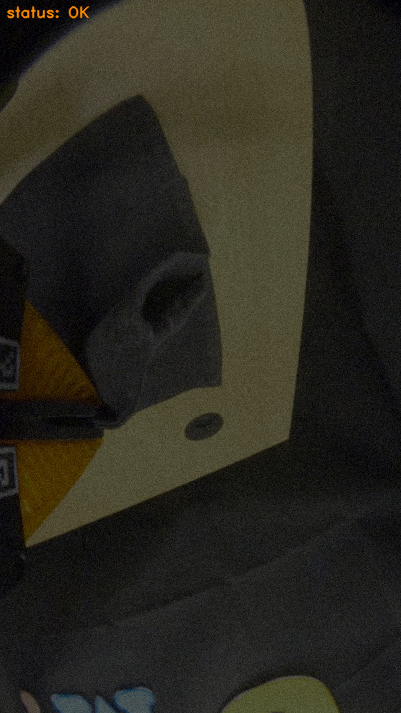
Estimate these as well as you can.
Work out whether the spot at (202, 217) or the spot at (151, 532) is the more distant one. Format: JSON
{"estimate": "spot at (151, 532)"}
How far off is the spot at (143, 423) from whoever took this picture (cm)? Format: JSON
{"estimate_cm": 38.2}
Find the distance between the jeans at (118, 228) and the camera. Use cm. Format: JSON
{"estimate_cm": 21.4}
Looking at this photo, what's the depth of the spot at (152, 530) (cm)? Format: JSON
{"estimate_cm": 64.3}
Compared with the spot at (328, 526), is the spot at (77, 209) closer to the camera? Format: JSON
{"estimate": true}
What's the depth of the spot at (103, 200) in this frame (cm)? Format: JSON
{"estimate_cm": 19.6}
